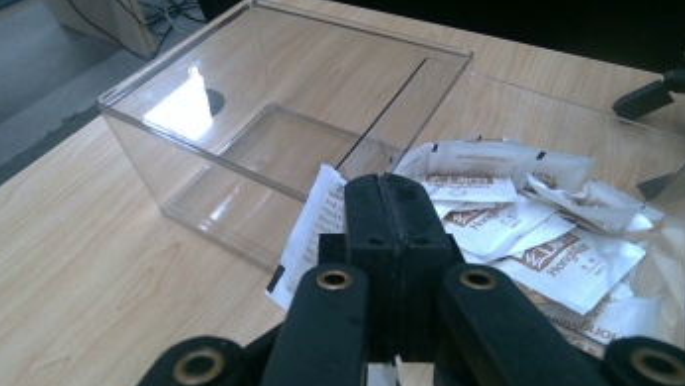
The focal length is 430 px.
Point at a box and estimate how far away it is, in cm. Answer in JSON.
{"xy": [292, 92], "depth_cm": 39.6}
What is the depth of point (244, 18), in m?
0.335
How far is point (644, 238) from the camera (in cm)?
23.5
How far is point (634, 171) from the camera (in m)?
0.260
